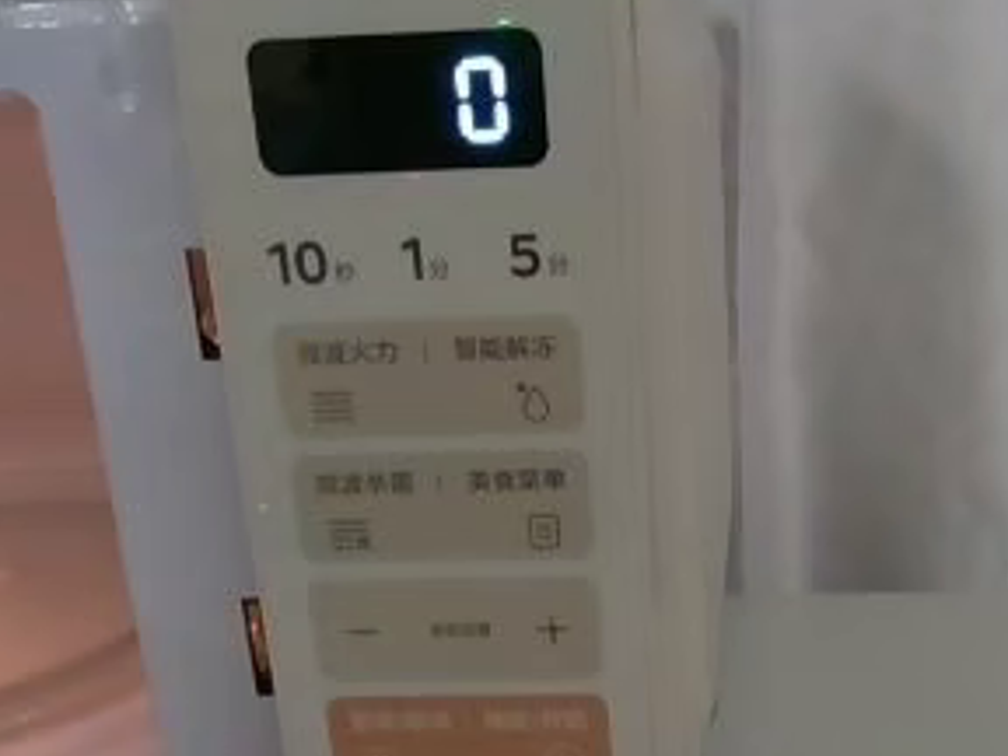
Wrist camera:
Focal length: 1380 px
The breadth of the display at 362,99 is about 23 mm.
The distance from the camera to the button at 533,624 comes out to 279 mm.
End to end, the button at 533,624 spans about 57 mm.
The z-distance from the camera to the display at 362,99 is 244 mm.
